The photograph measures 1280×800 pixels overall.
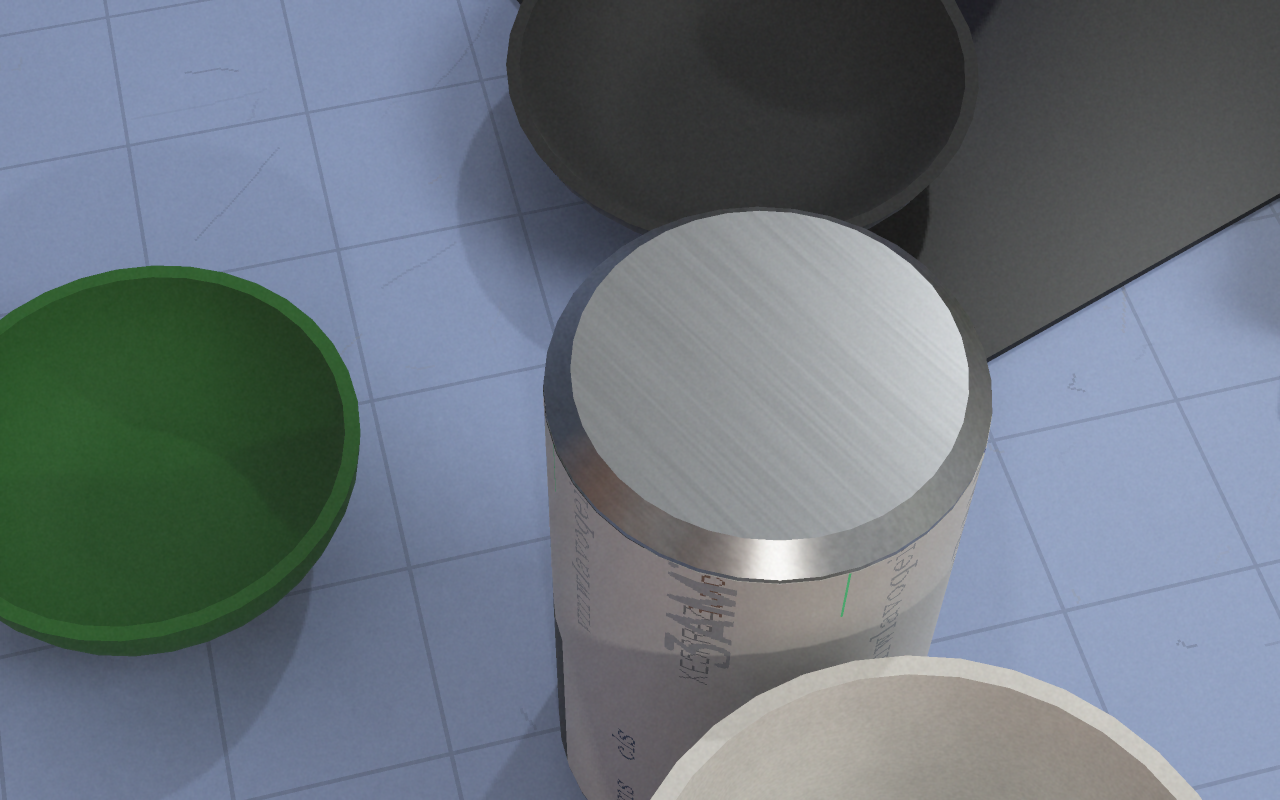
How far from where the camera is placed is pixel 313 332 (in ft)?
1.361

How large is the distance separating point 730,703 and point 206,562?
0.140m

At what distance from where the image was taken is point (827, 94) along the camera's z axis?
19.07 inches

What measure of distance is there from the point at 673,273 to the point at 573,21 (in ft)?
0.611

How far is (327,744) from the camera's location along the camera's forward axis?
0.399 metres

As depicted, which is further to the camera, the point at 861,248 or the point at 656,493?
the point at 861,248

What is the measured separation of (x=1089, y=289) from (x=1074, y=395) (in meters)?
0.028

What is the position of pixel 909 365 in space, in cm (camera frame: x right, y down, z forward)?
(3.9, -0.5, 30.2)

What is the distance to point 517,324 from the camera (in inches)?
17.90

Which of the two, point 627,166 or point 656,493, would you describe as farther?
point 627,166

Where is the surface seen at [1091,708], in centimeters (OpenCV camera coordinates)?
(6.5, 4.4, 29.6)

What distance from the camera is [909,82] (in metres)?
0.478

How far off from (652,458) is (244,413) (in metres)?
0.164

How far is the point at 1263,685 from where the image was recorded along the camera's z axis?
40.8 cm

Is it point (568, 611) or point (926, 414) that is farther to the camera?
point (568, 611)

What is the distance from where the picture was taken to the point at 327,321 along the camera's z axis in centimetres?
45.4

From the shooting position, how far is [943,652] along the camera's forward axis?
16.21 inches
